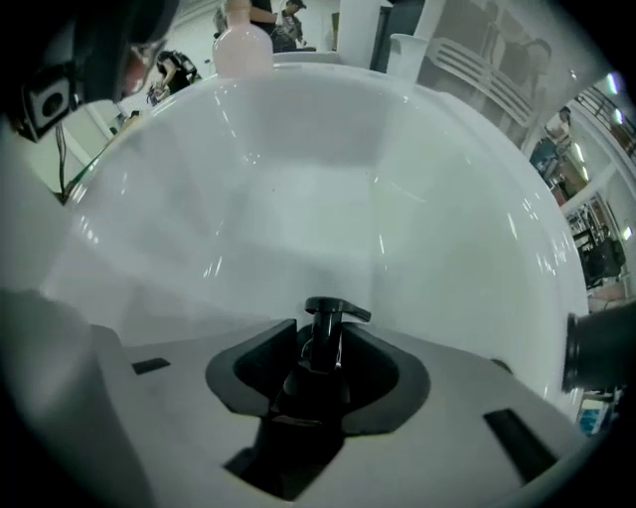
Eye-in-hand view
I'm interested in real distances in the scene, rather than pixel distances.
pixel [182, 297] to pixel [216, 237] dist ... 8.2 cm.
pixel [303, 190] depth (from camera) ... 17.6 cm.
pixel [383, 247] z-depth ... 15.1 cm.
pixel [216, 237] depth ... 15.4 cm.
true distance pixel [303, 190] to pixel [275, 316] ... 14.4 cm.
